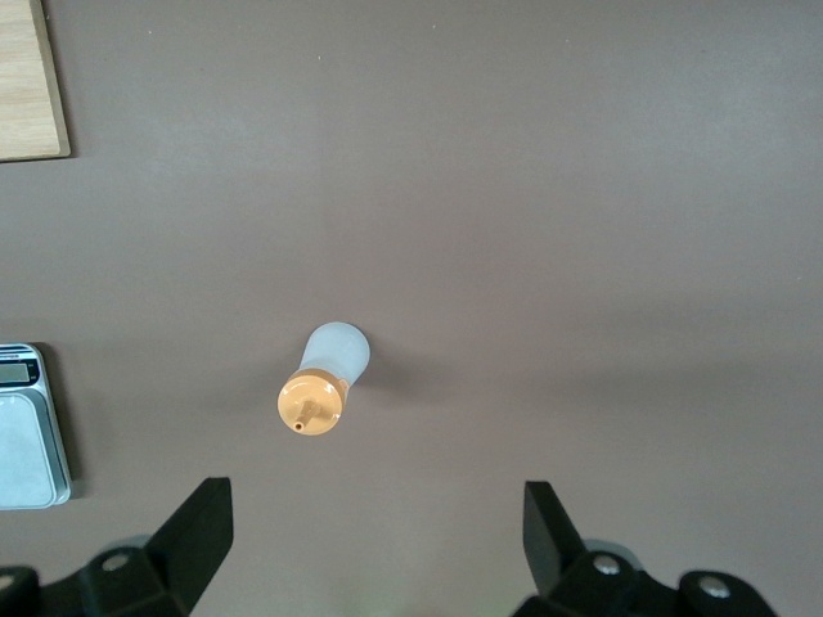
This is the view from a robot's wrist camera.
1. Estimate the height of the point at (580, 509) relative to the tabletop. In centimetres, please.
0.0cm.
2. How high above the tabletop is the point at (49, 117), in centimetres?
1.8cm.
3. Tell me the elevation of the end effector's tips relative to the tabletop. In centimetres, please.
38.8cm.
